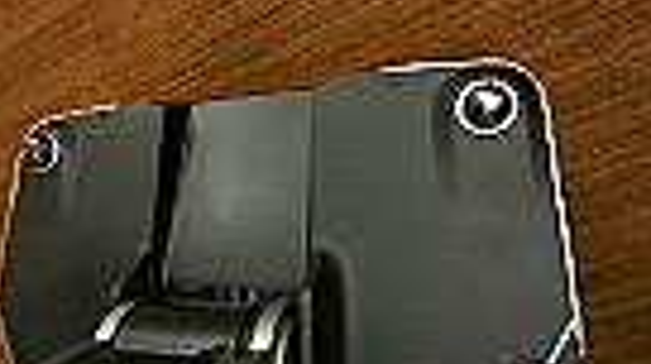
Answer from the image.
> Taking depth into account, what's the distance between the brown wood-look floor seen at (265, 26) and point (55, 294)?
20.4 in
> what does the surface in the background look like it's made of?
wood, or something wood-look
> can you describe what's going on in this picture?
a dark grey mechanical part with rounded corners fills most of the view, with a round fastener-like spot near each of its top corners. behind it is a brown surface with a wood grain. the image is quite blurry and nothing else stands out.
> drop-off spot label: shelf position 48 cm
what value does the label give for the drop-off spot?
48 cm
> Pick the nearer of the brown wood-look floor seen at (265, 26) and point (581, 45).
point (581, 45)
> If I drew a straight line from point (442, 50) to point (562, 83), how long would it be?
7.3 in
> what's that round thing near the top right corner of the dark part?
it looks like a screw or bolt head with a bright ring around it.
> Which is farther from the spot the photo was taken from, point (629, 131) or point (241, 55)?
point (241, 55)
